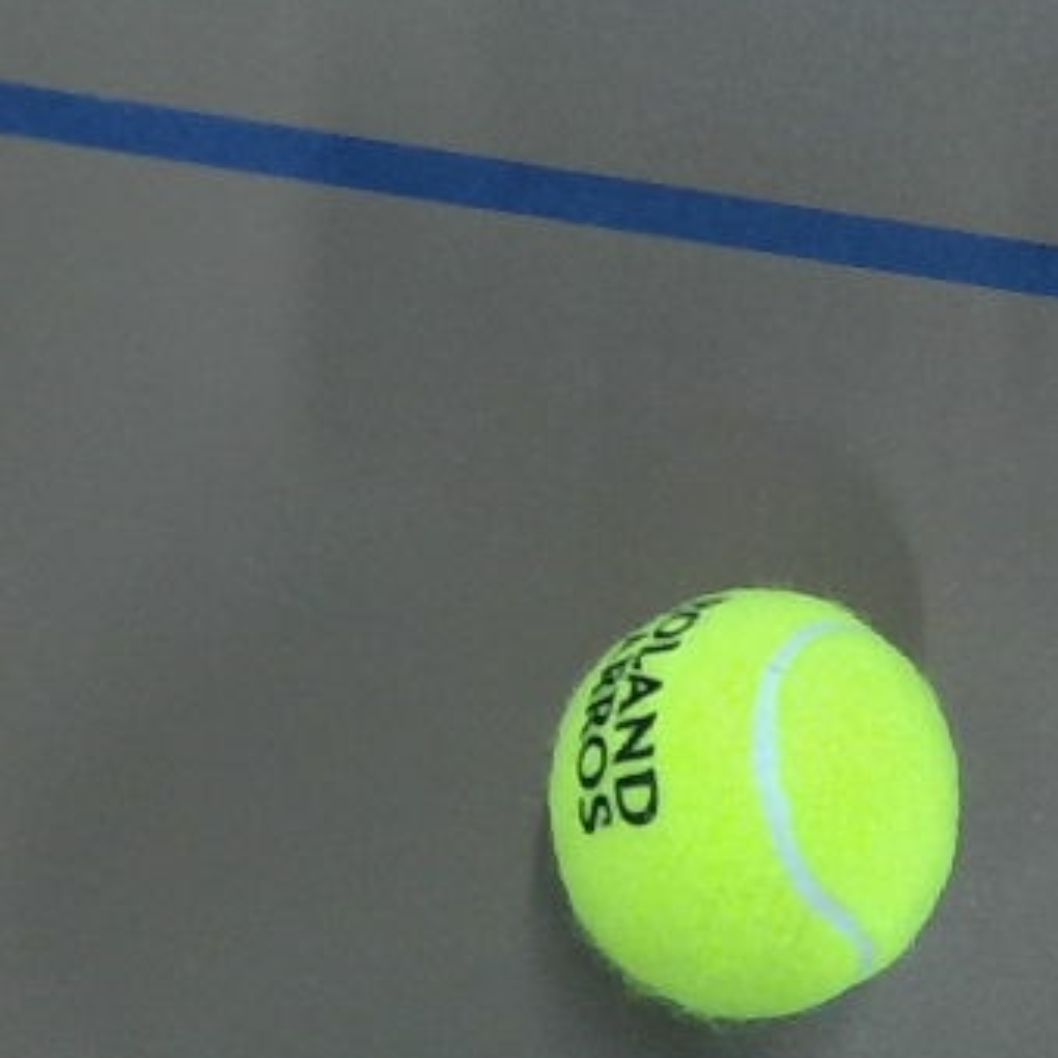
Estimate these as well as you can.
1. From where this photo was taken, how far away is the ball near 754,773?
Roughly 214 mm.
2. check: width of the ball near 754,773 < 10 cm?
yes
